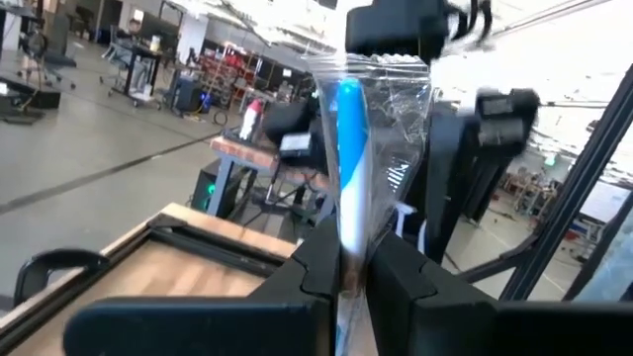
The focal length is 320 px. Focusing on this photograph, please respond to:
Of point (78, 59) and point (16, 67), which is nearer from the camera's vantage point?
point (16, 67)

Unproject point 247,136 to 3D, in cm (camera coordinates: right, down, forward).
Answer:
(-40.4, -25.1, 183.9)

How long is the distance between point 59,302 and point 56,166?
284.4 centimetres

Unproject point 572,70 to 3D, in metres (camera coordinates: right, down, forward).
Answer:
(2.923, -1.266, 3.648)

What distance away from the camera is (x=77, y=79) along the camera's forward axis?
474.4cm

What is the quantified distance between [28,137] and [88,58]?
8.500 feet

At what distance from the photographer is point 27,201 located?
202.7 centimetres

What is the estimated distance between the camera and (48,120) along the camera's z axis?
3.454m

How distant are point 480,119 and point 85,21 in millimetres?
6027

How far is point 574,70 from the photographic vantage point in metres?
3.638

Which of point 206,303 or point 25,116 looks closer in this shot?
point 206,303

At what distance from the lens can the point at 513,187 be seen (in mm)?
4175

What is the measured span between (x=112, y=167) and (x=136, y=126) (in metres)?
1.747

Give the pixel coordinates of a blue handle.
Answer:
(348, 148)

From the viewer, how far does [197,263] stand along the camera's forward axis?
0.601 meters

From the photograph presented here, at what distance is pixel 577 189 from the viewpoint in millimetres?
579

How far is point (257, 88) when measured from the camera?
493.3 cm

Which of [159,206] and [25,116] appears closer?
[159,206]
